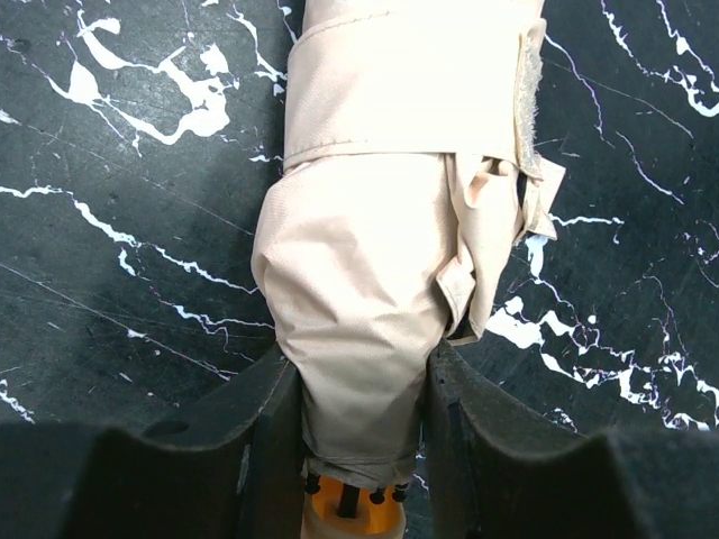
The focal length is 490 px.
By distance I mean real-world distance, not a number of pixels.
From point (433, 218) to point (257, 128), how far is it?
0.212 ft

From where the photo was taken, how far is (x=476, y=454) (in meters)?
0.07

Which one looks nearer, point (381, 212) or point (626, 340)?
point (381, 212)

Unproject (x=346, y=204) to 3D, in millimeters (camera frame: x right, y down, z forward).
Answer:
(-3, -14, 104)

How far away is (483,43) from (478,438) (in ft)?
0.27

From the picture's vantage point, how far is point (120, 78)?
5.01 inches

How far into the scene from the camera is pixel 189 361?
14.3 cm

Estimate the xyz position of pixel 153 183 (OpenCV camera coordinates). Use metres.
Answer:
(-0.056, -0.023, 0.134)

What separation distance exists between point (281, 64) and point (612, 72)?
0.13 metres

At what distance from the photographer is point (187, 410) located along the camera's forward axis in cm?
8.3

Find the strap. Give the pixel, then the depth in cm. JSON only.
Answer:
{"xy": [410, 78], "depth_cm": 10.4}

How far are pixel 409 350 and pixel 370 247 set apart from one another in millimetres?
26

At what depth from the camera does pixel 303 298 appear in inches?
4.31

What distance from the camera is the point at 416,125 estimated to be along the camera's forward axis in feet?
0.34

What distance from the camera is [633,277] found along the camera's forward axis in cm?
21.0

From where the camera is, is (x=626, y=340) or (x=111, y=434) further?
(x=626, y=340)

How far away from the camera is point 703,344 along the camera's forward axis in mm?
236
